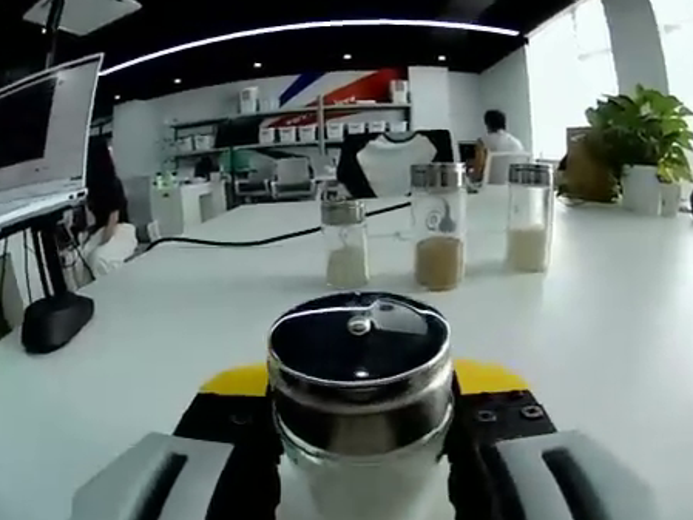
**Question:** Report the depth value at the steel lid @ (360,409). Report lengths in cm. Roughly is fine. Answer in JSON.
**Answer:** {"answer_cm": 6}

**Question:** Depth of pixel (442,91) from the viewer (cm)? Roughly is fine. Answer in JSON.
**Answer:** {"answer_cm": 449}

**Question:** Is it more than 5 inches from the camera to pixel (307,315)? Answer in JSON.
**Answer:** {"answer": false}

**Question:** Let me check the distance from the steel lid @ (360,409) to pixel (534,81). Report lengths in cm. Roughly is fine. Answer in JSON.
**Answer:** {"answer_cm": 459}

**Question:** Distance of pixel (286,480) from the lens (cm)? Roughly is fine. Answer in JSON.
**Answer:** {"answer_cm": 12}

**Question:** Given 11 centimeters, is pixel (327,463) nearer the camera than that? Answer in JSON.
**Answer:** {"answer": true}

